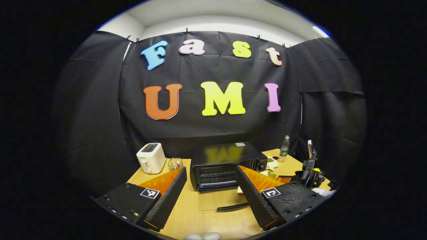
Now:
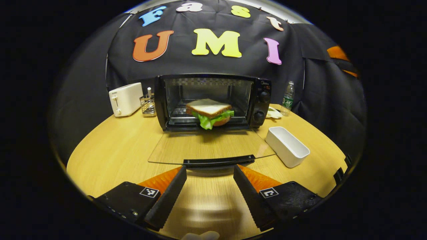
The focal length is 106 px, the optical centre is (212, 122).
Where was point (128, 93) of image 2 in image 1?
[155, 158]
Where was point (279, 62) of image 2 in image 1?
[279, 109]
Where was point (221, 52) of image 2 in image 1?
[228, 110]
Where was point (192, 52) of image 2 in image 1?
[203, 113]
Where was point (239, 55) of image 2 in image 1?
[243, 111]
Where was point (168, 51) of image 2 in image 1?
[180, 111]
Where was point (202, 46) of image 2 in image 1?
[210, 105]
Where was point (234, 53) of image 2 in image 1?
[238, 110]
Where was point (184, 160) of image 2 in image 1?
[219, 211]
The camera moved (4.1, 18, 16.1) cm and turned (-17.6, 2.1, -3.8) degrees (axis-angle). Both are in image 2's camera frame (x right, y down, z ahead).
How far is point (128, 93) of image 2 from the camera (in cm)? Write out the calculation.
In image 1: (155, 158)
Lens distortion: too large to triangulate
Estimated depth ≈ 34.9 cm
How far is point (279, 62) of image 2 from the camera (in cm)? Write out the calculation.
In image 1: (279, 109)
Lens distortion: too large to triangulate
Estimated depth ≈ 56.3 cm
